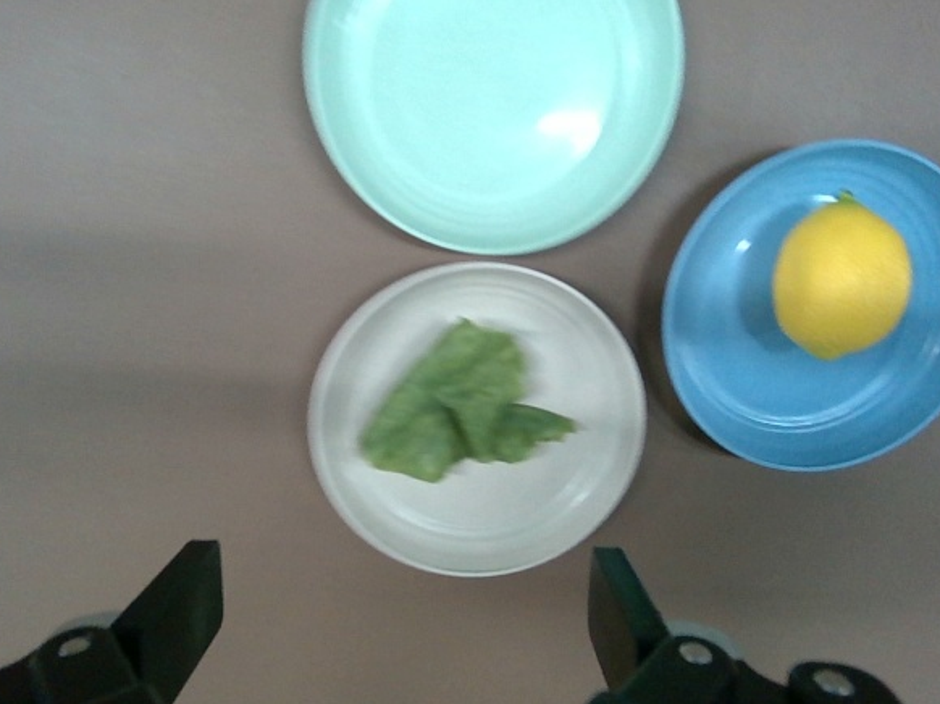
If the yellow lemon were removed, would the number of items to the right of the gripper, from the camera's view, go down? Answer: yes
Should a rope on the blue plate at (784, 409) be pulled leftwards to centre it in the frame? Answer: yes
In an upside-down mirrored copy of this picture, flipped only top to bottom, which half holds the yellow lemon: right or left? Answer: right
